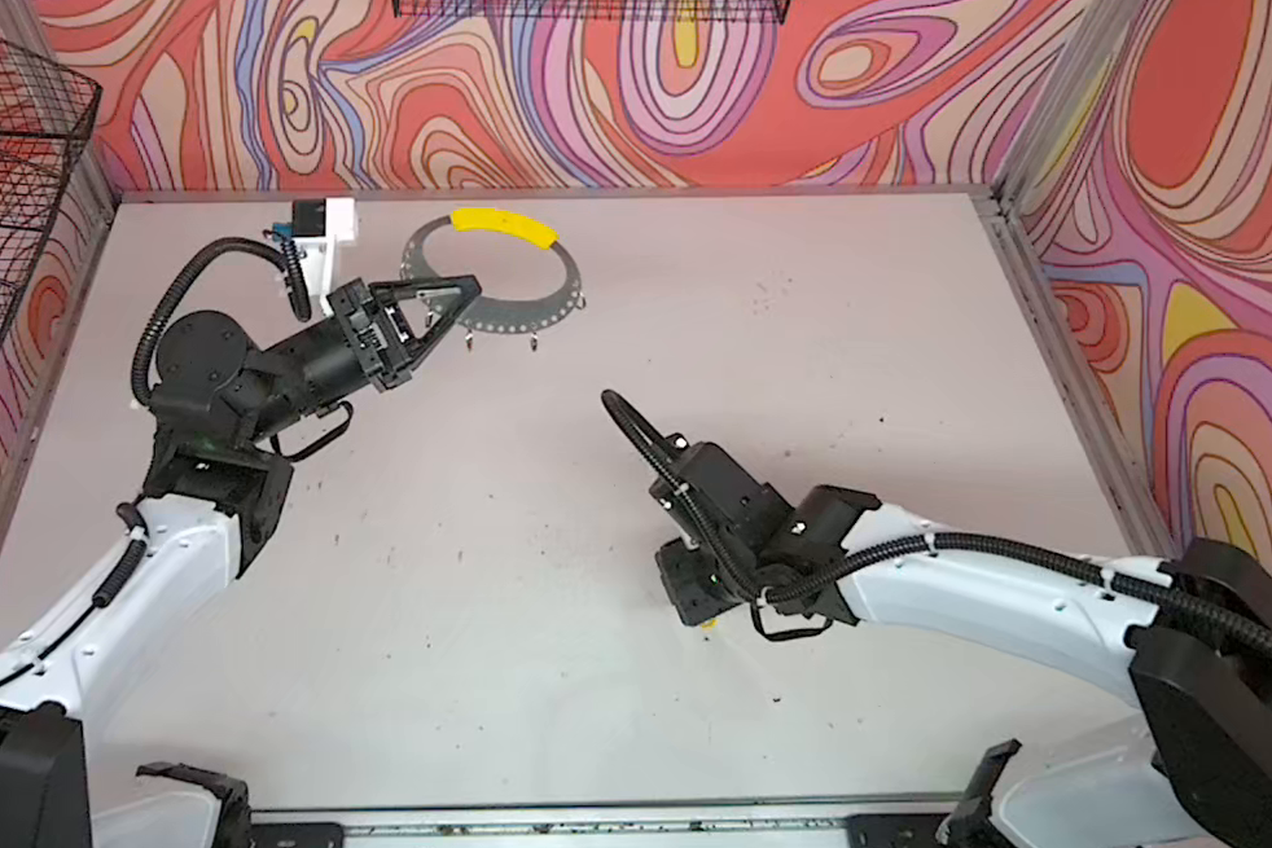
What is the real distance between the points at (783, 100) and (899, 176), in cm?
22.2
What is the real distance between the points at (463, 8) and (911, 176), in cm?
64.9
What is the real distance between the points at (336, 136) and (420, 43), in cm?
18.1
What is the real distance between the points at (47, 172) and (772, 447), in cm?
75.1
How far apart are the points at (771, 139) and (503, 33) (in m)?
0.382
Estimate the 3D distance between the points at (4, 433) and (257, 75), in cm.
49.5
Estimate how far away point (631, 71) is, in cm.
115.7
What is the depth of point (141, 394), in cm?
57.3
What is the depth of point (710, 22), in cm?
111.1
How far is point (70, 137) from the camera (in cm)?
82.5
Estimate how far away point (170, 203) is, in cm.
126.5
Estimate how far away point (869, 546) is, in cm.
59.1
